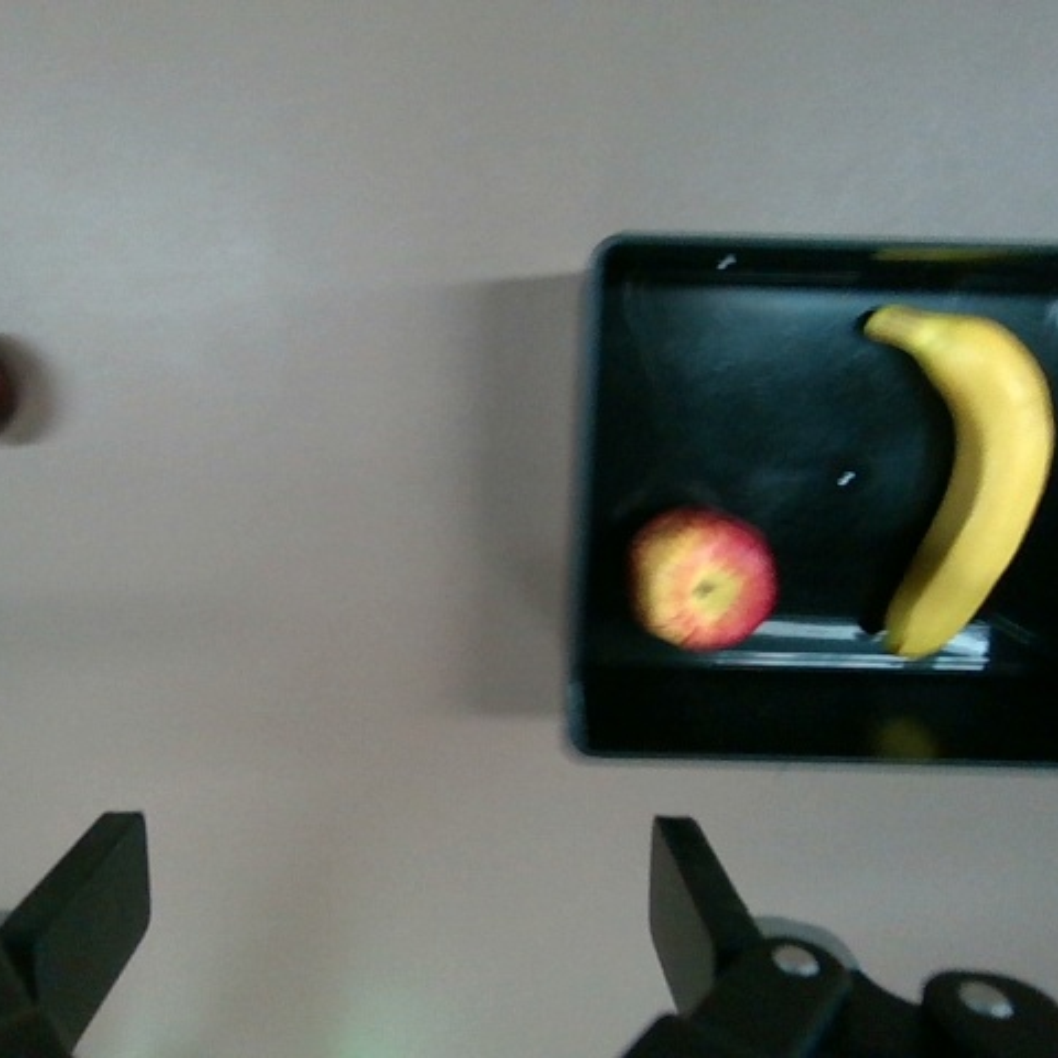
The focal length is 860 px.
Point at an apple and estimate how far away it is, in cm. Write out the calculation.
Position in the image: (702, 563)
Edges: (633, 578), (776, 578)
Size in the image = 776 − 633 = 143 px
Real size ≈ 7.1 cm
Distance from the camera = focal length × real size / size in the image = 860 × 7.1 / 143 = 42.7 cm
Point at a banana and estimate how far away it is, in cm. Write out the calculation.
Position in the image: (990, 384)
Edges: (955, 316), (974, 611)
Size in the image = √((974 − 955)² + (611 − 316)²) = 296 px
Real size ≈ 15.2 cm
Distance from the camera = focal length × real size / size in the image = 860 × 15.2 / 296 = 44.2 cm
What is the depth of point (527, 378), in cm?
46.5
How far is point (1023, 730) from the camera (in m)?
0.43
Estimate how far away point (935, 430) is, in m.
0.46
